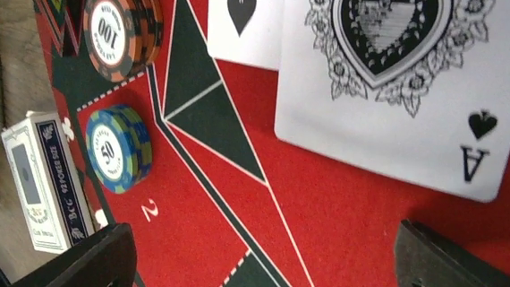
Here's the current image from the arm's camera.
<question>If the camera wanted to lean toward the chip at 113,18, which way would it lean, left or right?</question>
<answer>Left.</answer>
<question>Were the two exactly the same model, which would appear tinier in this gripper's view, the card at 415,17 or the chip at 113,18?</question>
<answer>The chip.</answer>
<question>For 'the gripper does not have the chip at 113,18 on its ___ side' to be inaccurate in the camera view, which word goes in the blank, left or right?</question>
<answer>Left.</answer>
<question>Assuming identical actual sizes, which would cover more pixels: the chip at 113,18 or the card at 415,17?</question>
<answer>The card.</answer>
